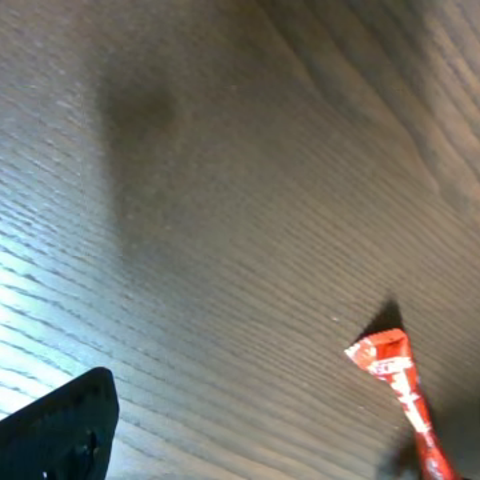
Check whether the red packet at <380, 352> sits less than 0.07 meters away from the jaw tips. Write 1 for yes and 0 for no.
0
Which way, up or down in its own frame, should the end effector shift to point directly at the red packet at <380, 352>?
down
